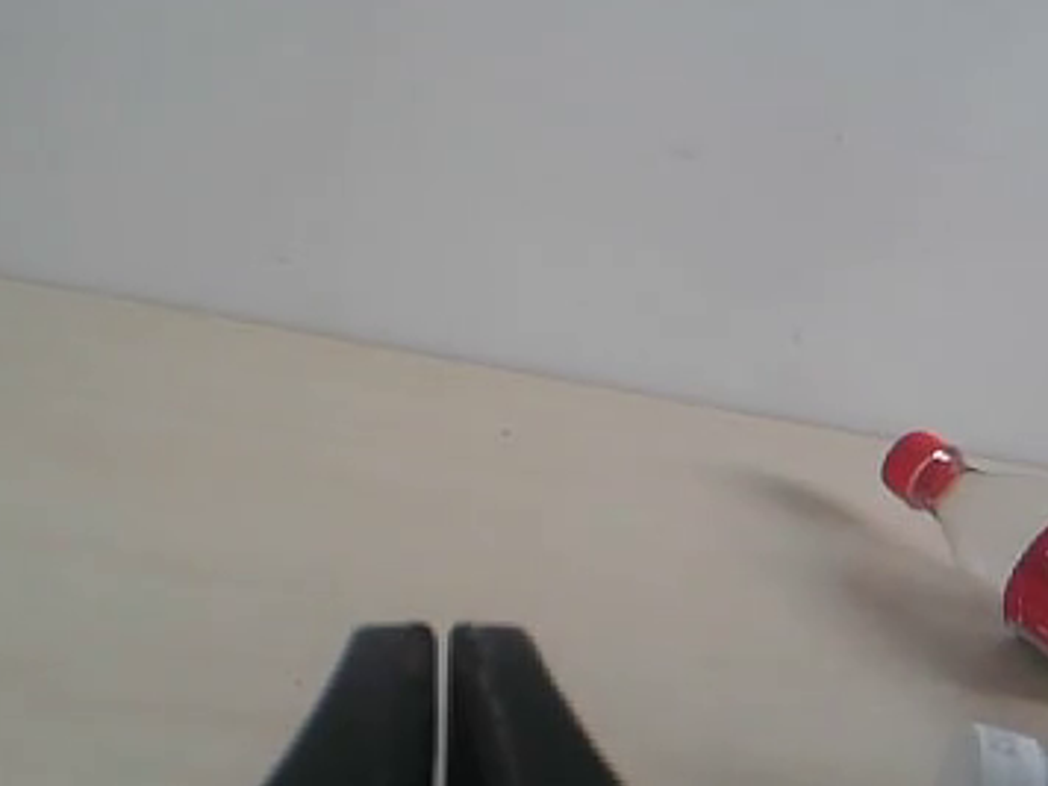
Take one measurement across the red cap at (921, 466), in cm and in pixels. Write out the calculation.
True size ≈ 3.0 cm
Edge pixels: (895, 495), (943, 443)
Size in pixels = √((943 - 895)² + (495 - 443)²) = 71 px
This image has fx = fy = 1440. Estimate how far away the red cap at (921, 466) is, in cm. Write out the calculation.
Depth = focal length · true size / size in pixels = 1440 · 3.0 / 71 = 60.8 cm
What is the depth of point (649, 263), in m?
0.69
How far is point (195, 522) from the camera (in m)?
0.53
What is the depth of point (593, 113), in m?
0.65
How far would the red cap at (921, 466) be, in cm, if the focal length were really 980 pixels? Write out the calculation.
Depth = focal length · true size / size in pixels = 980 · 3.0 / 71 = 41.4 cm
